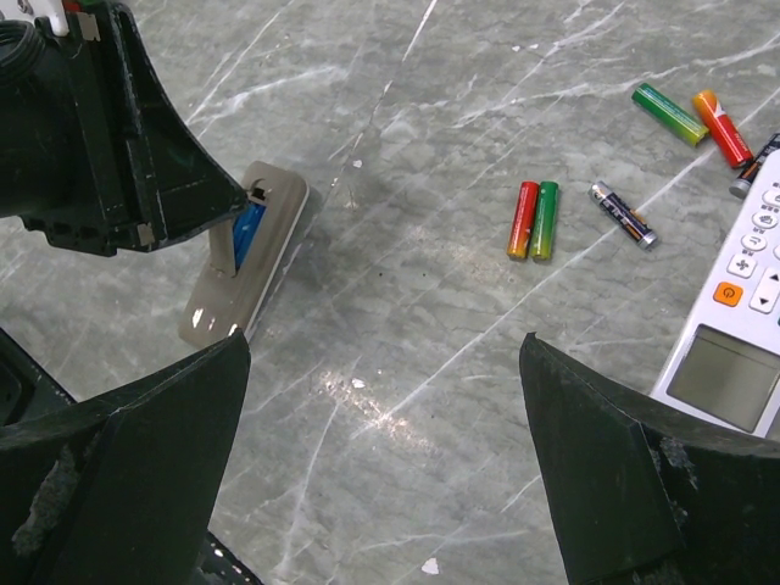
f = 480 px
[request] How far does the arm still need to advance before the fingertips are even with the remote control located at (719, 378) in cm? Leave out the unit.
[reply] 2.5
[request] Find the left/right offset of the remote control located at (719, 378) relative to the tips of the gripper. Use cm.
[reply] right 14.8
